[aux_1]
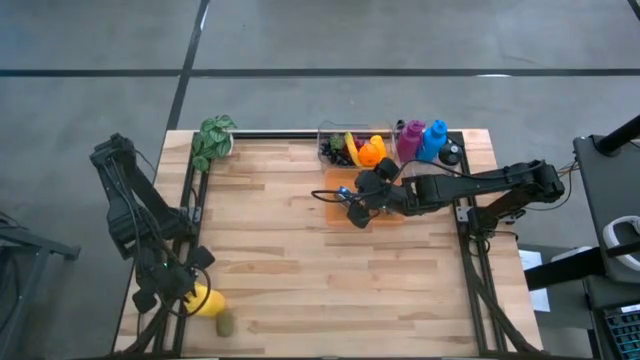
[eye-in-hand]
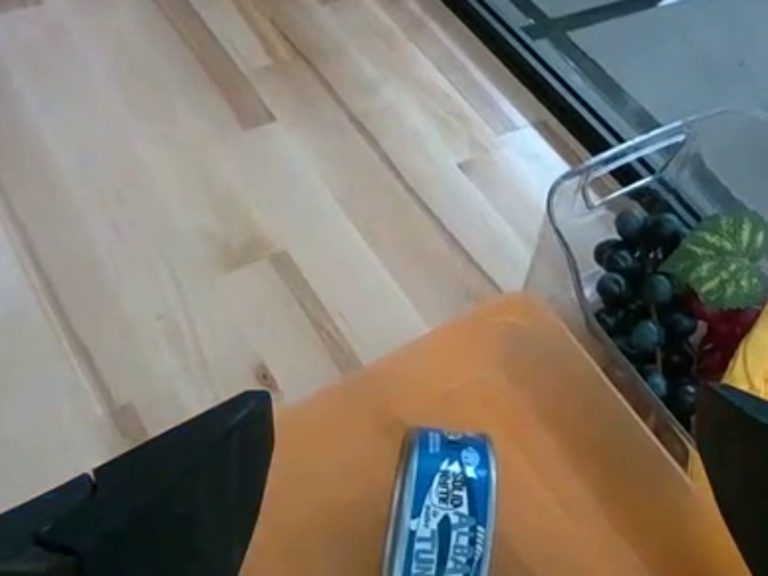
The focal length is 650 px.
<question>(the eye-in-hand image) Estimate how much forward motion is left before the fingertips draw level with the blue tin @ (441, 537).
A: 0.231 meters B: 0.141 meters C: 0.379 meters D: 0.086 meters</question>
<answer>D</answer>
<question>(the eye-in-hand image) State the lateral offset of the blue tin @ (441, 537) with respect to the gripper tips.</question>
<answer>left by 0.010 meters</answer>
